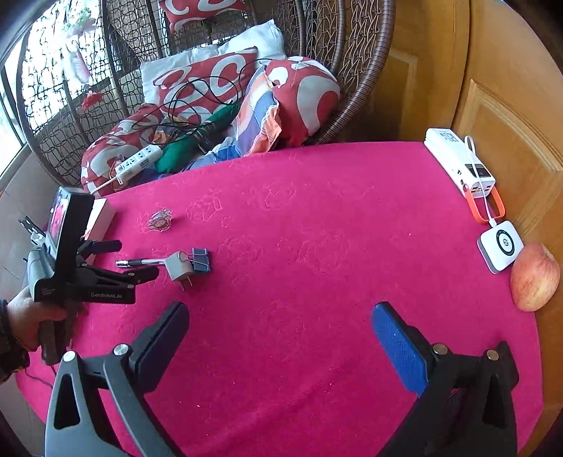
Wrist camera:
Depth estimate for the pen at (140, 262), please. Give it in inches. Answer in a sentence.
From the lens, the pen at (140, 262) is about 10.9in away.
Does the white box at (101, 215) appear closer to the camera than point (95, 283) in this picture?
No
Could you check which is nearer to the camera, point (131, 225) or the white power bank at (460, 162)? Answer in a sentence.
Of point (131, 225) and the white power bank at (460, 162), the one in front from the camera's view is the white power bank at (460, 162).
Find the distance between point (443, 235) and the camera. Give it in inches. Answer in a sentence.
Measured from the camera, point (443, 235) is 9.2in away.
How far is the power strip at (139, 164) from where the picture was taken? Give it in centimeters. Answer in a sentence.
The distance between the lens and the power strip at (139, 164) is 42.8cm.
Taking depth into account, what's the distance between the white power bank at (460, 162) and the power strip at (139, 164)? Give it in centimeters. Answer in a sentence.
The white power bank at (460, 162) and the power strip at (139, 164) are 65.4cm apart.
